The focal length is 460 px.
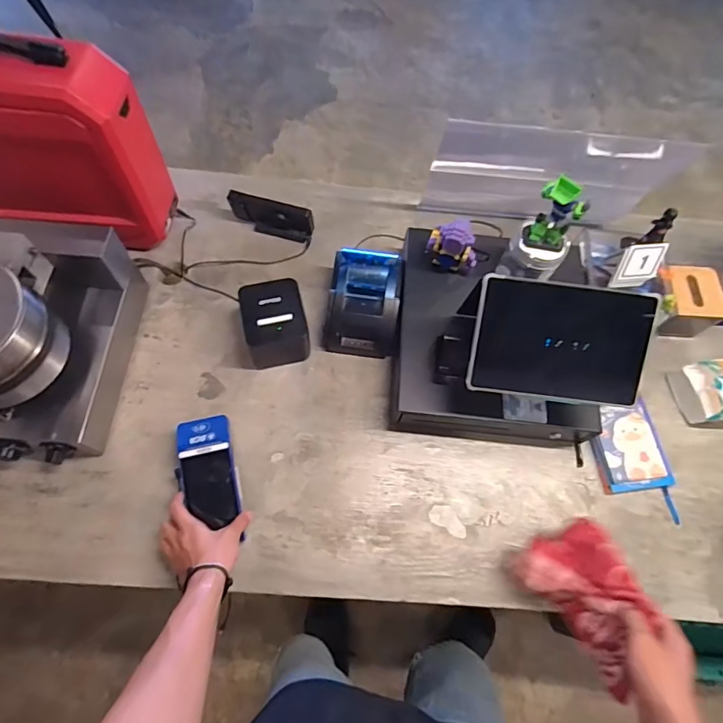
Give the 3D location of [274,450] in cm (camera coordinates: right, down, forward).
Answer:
(-14.8, 15.2, 78.4)

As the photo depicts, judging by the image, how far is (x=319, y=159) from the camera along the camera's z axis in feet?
6.681

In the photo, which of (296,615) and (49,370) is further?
(296,615)

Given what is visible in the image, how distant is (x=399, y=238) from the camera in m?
0.980

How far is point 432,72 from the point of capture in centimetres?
226.3

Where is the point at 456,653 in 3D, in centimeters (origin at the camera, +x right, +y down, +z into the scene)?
(17.5, 54.1, 85.1)

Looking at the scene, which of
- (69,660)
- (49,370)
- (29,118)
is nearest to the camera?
(49,370)

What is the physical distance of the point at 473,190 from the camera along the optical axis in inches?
36.98

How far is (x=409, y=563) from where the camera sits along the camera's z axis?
2.386 ft

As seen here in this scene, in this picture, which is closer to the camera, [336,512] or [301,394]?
[336,512]

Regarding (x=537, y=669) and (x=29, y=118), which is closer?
(x=29, y=118)

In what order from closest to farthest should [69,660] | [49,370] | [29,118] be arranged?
[49,370], [29,118], [69,660]

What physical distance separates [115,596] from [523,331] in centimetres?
139.6

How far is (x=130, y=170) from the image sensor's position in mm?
736

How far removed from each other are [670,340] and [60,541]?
1.157 metres

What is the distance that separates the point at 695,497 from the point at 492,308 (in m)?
0.520

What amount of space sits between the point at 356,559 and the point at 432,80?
2.335 m

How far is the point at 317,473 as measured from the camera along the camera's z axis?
0.772 m

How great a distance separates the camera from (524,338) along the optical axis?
0.639m

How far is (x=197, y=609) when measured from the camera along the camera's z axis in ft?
1.722

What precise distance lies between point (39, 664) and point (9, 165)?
4.270 feet

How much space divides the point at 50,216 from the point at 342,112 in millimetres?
1610

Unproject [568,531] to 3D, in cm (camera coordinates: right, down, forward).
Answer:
(30.9, 25.4, 68.7)
